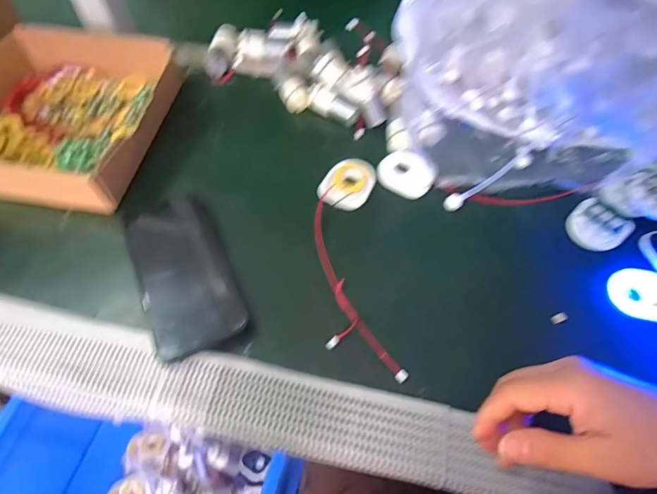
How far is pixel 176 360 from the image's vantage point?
344mm

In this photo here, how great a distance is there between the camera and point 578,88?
42.7cm

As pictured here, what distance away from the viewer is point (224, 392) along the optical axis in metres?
0.338

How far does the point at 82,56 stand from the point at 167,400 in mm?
448

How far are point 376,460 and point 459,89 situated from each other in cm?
38.3

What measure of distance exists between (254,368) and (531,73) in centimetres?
39.3

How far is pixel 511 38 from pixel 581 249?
0.221 meters

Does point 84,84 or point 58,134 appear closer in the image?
point 58,134

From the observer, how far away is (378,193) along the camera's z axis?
44.8cm

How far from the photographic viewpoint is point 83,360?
1.127 ft

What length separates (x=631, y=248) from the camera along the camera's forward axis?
0.405 metres

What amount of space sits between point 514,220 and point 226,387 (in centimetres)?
31.2

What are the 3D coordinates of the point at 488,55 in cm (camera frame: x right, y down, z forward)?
(16.9, -20.1, 44.5)

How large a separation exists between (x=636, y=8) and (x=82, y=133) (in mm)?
572

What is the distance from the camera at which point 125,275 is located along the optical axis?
379 millimetres

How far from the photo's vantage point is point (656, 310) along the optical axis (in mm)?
376

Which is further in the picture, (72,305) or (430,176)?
(430,176)

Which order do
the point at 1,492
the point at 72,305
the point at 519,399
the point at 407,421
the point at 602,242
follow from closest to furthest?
the point at 519,399 → the point at 407,421 → the point at 72,305 → the point at 602,242 → the point at 1,492

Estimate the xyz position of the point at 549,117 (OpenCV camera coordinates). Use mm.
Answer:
(230, -134, 440)

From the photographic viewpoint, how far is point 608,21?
0.395 meters

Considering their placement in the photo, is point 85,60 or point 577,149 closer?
point 577,149

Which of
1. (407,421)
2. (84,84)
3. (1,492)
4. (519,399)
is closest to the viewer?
(519,399)

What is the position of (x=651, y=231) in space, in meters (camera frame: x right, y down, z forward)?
(0.319, -0.015, 0.417)
